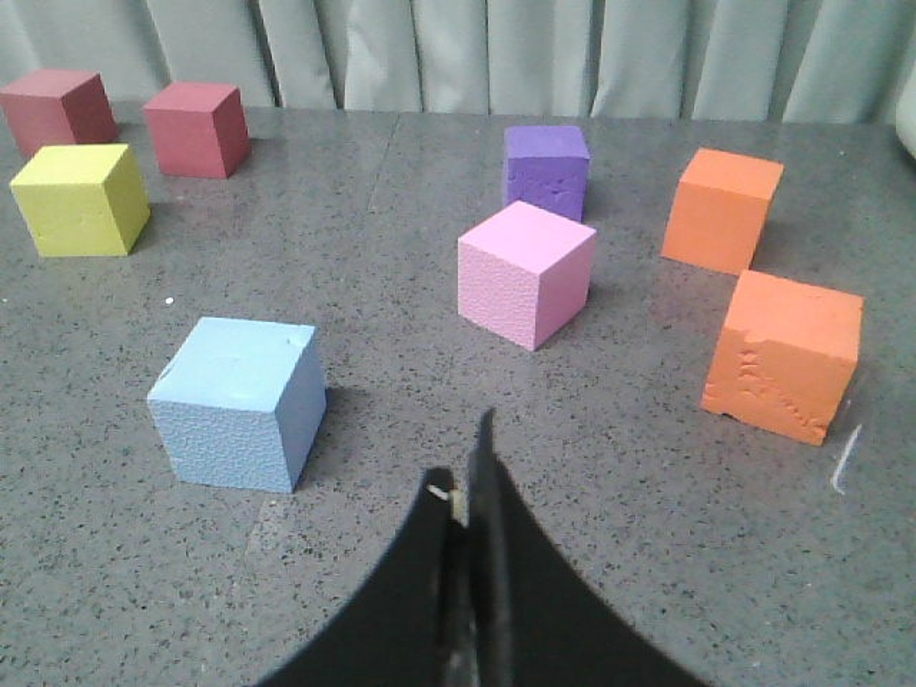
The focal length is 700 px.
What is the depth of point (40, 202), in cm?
48.4
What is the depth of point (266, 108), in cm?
73.5
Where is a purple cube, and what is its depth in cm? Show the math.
Position in the image: (546, 168)
Opposite edges: (504, 173), (587, 173)
Span in the image = 587 - 504 = 83 px
Actual span: about 6.1 cm
Distance from the camera = focal length * actual span / span in the image = 700 * 6.1 / 83 = 51.4 cm
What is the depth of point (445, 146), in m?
0.664
